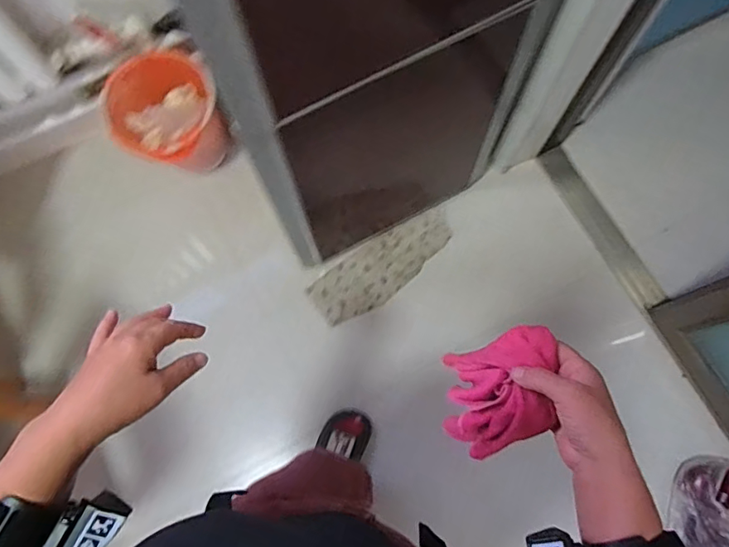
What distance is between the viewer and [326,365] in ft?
4.174

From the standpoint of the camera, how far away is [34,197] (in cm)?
144.3

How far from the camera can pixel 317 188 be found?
1.394m

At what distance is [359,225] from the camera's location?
1.416 meters

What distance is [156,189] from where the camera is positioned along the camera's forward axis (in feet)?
4.430

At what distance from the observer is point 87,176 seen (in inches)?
54.94

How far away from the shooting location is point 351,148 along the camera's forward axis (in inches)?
53.63

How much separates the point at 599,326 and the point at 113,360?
1.216 meters

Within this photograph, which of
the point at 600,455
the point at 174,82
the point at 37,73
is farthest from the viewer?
the point at 174,82

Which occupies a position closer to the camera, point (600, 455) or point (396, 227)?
point (600, 455)

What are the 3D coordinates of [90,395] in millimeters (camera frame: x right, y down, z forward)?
(-206, 92, 402)

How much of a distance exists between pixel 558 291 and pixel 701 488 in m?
0.548

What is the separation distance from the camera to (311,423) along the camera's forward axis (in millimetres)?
1222

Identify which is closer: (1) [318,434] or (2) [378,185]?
(1) [318,434]

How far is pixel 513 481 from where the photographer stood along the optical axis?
46.43 inches

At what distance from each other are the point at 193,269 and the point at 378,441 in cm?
67.0

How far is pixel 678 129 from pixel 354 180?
1.119 meters

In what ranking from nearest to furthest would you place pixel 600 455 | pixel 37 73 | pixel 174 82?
1. pixel 600 455
2. pixel 37 73
3. pixel 174 82

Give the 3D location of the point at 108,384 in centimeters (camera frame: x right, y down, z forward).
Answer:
(-19.6, 8.5, 40.9)

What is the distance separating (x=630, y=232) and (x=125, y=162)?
1345 mm

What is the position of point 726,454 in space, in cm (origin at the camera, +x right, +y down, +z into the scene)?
(84.6, 42.3, 116.0)

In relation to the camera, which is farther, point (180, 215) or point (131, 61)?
point (180, 215)

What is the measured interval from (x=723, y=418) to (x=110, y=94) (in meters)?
1.669
